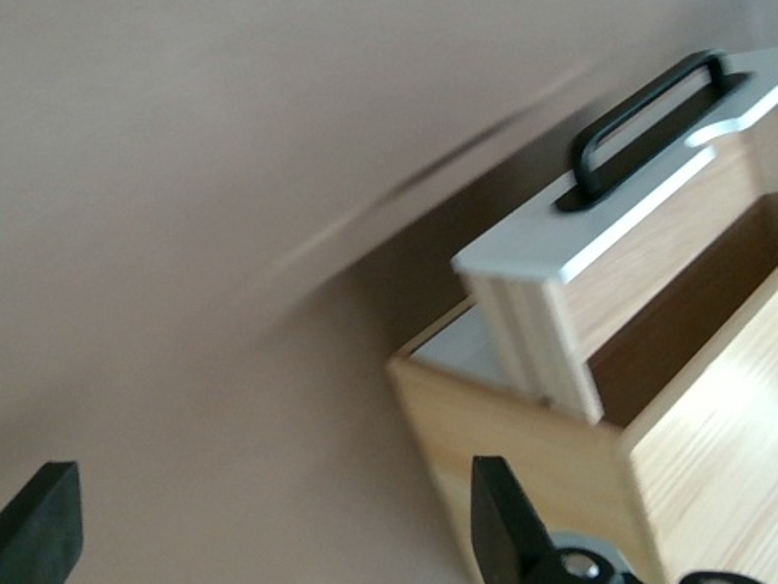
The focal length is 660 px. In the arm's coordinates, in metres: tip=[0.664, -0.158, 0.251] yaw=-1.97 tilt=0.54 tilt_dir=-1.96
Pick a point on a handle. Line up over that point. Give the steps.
Handle: pixel (591, 188)
Spot straight below the gripper: (76, 298)
Gap right in the picture: about 0.269 m
Gap up in the picture: about 0.058 m
Picture right, in the arm's axes = (cos(yaw), sin(yaw)) = (cos(-1.97), sin(-1.97)) = (-0.389, -0.921)
Picture up, in the arm's axes = (-sin(yaw), cos(yaw)) = (0.921, -0.389)
Move = gap right * picture right + gap up * picture up = 0.269 * (-0.389, -0.921) + 0.058 * (0.921, -0.389) = (-0.051, -0.270) m
New position = tip + move = (0.664, -0.158) + (-0.051, -0.270) = (0.613, -0.428) m
Length of the move = sqrt((-0.051)^2 + (-0.270)^2) = 0.275 m
Already lined up (within 0.02 m)? 0.275 >= 0.02, so no
